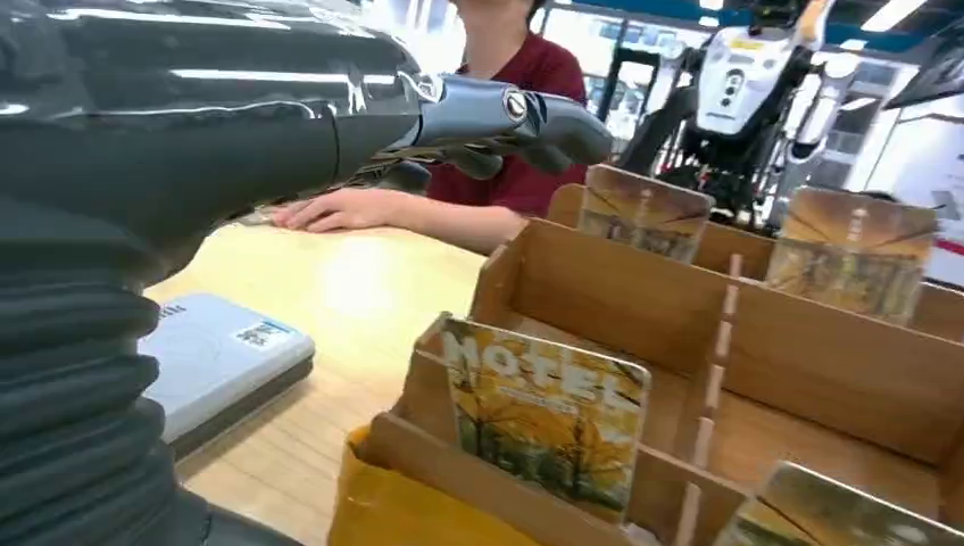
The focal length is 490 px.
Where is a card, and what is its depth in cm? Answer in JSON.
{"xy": [643, 213], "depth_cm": 21.7}
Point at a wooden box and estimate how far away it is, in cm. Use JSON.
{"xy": [838, 400], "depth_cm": 20.3}
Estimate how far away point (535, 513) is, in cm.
13.5
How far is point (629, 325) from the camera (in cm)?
23.4
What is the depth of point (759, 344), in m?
0.210
